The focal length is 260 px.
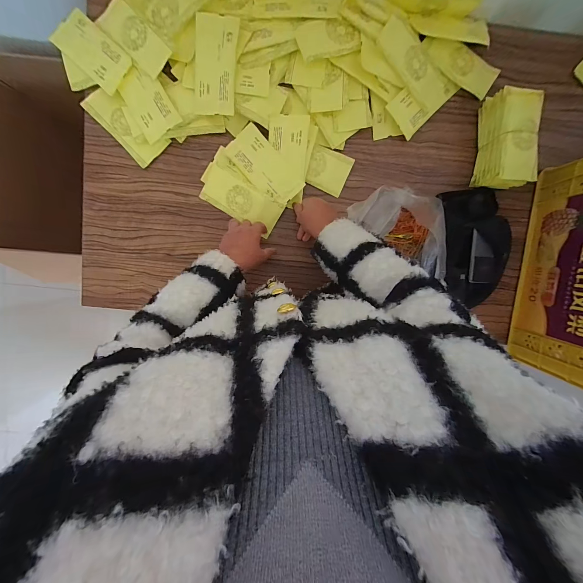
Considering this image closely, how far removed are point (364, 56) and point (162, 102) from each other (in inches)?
16.39

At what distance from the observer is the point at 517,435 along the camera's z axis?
0.143m

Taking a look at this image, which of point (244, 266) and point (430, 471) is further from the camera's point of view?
point (244, 266)

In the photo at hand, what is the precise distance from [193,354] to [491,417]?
0.214m

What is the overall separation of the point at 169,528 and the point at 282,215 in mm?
558

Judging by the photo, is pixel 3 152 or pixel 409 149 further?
pixel 3 152

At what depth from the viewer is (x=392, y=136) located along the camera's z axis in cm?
58.2

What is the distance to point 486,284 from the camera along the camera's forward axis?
0.585 metres

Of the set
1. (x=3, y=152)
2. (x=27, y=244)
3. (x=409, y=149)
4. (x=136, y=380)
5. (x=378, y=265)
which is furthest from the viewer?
(x=27, y=244)

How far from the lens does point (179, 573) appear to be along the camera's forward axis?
0.107 m

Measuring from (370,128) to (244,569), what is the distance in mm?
700

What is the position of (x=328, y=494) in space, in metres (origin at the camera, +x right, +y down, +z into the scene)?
(0.021, 0.115, 0.147)

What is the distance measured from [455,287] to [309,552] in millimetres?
594

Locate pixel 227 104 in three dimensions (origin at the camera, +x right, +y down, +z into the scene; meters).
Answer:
(-0.130, -0.381, 0.532)

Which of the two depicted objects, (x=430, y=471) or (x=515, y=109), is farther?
(x=515, y=109)

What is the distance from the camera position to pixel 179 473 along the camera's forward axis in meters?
0.138

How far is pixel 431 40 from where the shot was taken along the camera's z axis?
0.553 m

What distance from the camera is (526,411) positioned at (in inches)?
5.74

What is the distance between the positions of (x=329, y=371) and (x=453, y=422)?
3.34 inches

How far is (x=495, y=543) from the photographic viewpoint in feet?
0.372

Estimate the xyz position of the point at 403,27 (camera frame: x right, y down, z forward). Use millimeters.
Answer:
(219, -516, 512)

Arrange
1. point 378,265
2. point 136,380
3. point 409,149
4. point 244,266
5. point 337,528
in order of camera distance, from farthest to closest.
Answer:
1. point 409,149
2. point 244,266
3. point 378,265
4. point 136,380
5. point 337,528

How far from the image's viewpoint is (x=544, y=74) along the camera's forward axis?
61.8cm
